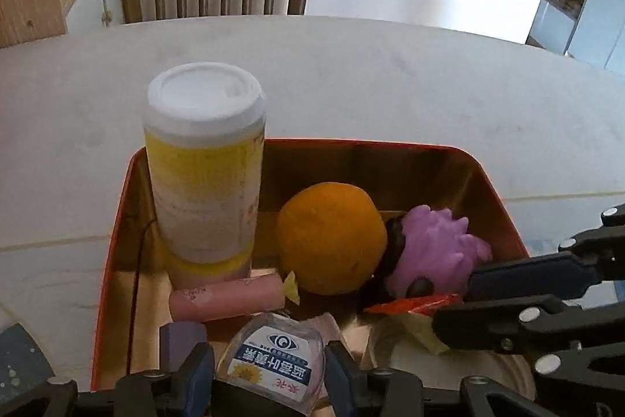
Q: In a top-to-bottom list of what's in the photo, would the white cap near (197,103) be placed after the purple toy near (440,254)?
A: no
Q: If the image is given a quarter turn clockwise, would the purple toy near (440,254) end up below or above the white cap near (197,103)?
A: below
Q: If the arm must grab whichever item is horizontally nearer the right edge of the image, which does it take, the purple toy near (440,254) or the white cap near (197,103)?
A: the purple toy
